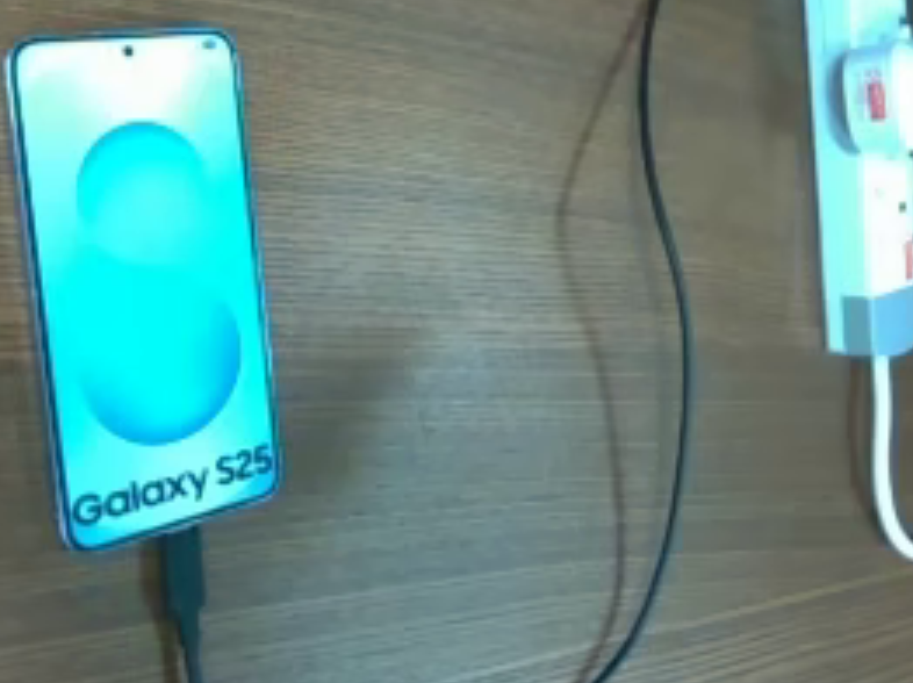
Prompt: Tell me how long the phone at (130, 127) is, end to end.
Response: About 146 millimetres

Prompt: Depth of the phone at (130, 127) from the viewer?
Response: About 329 millimetres

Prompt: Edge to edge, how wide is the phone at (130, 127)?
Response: About 68 millimetres

